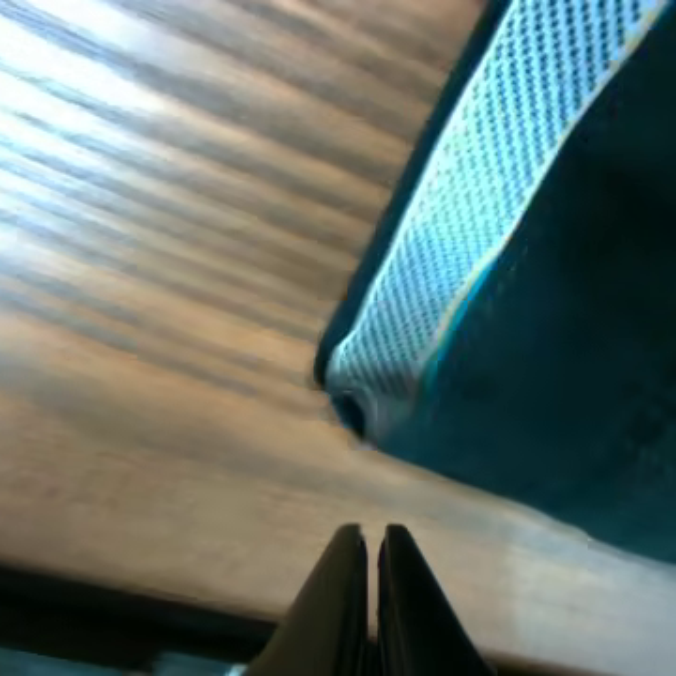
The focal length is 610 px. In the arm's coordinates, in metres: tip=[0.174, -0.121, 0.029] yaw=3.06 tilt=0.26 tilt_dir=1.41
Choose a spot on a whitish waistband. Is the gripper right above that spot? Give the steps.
Whitish waistband: pixel (472, 209)
Where the gripper would land: (379, 375)
Offset right in the picture ≈ 0.016 m
Offset up in the picture ≈ 0.037 m
Picture right, in the arm's axes = (cos(yaw), sin(yaw)) = (cos(3.06), sin(3.06)) = (-0.997, 0.082)
Picture up, in the arm's axes = (-sin(yaw), cos(yaw)) = (-0.082, -0.997)
Move = offset right × picture right + offset up × picture up = 0.016 × (-0.997, 0.082) + 0.037 × (-0.082, -0.997) = (-0.019, -0.036) m
New position = tip + move = (0.174, -0.121) + (-0.019, -0.036) = (0.155, -0.157) m
Distance to move = √((-0.019)² + (-0.036)²) = 0.041 m
Lined up (within 0.02 m)? 0.041 ≥ 0.02, so no
